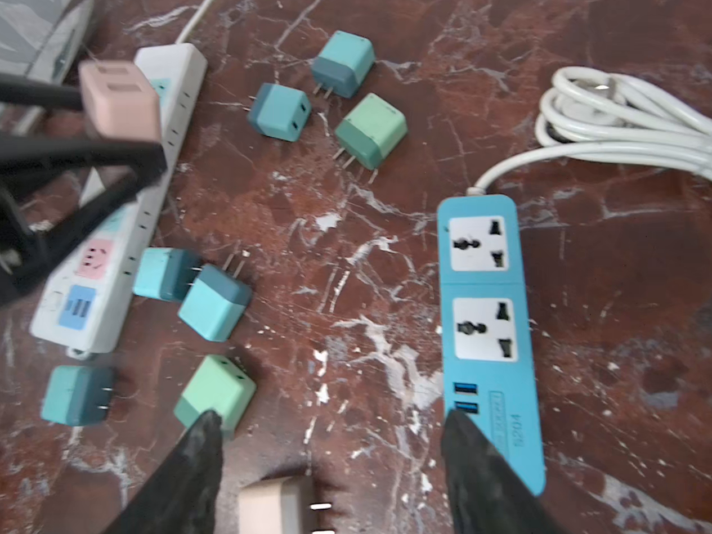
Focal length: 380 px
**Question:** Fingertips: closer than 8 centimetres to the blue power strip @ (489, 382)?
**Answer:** no

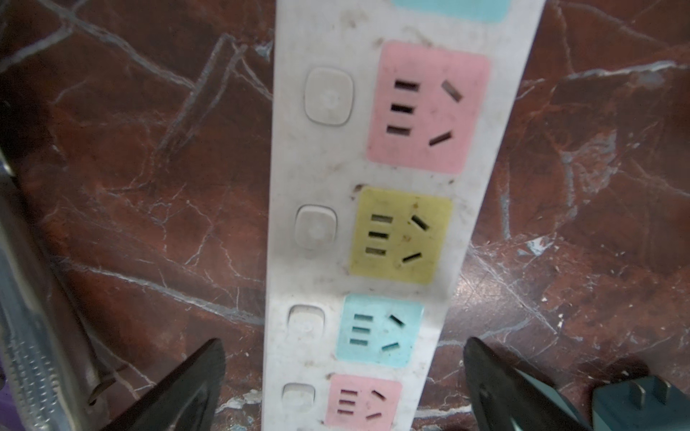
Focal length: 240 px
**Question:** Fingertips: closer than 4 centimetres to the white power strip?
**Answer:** no

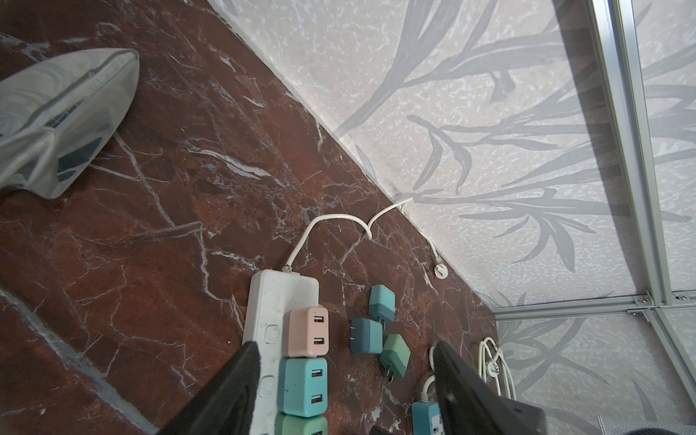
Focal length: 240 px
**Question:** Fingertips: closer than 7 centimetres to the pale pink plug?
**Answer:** no

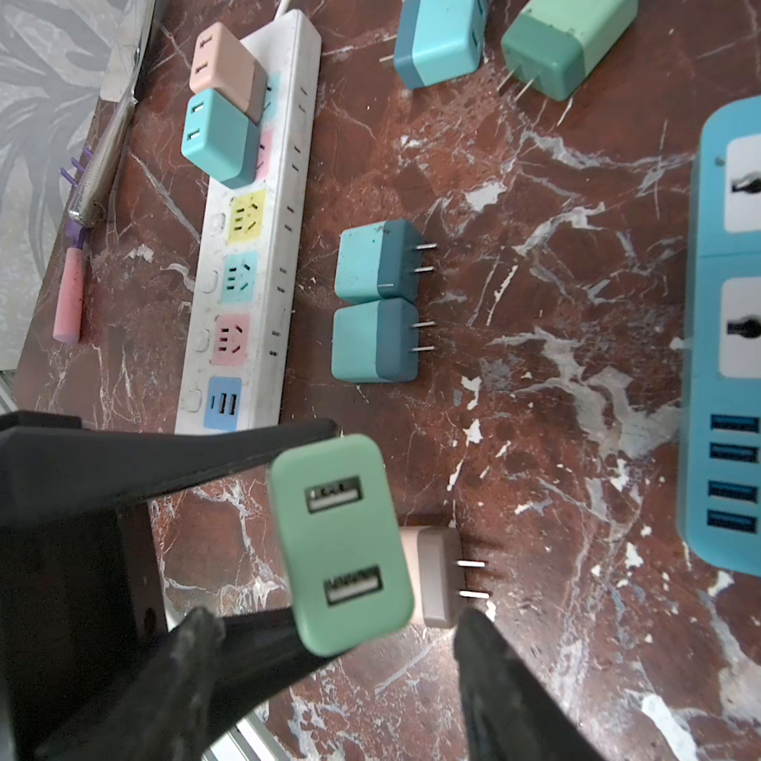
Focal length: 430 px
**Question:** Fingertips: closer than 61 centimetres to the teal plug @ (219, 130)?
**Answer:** yes

